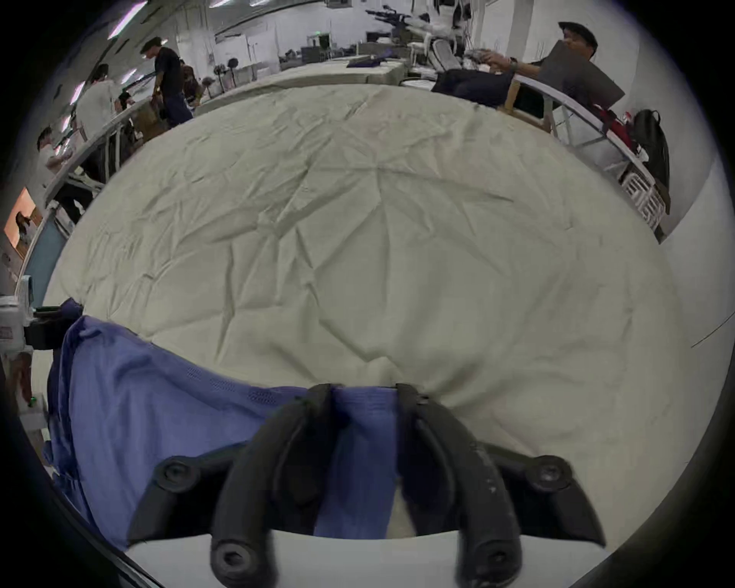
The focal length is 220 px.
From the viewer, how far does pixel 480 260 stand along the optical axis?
0.138 metres

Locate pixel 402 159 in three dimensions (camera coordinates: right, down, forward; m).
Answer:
(0.036, -0.140, 0.195)

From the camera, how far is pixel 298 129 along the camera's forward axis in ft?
0.785

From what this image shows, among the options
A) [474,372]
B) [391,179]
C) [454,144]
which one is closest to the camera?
[474,372]

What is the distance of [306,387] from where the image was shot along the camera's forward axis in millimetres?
102

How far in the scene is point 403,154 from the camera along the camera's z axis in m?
0.201

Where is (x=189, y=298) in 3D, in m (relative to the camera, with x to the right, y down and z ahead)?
(-0.130, 0.003, 0.123)

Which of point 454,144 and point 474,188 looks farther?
point 454,144

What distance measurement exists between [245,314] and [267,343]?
25mm

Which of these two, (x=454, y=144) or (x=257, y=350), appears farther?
(x=454, y=144)

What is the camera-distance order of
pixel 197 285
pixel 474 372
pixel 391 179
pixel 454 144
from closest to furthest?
pixel 474 372 → pixel 197 285 → pixel 391 179 → pixel 454 144

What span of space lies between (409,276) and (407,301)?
17 mm

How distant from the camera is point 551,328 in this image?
11.6 cm

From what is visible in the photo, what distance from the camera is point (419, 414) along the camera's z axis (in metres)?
0.076

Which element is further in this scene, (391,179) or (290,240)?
(391,179)

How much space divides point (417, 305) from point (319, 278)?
0.201 feet

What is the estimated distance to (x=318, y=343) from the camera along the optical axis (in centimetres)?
11.3

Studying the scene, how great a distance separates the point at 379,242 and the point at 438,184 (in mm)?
92

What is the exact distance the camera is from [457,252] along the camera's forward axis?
0.141 meters

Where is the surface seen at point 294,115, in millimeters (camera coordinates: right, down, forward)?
(-126, -309, 276)

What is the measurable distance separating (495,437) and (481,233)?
0.463 ft

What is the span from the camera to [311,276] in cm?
13.1

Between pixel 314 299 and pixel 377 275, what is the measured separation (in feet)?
0.133
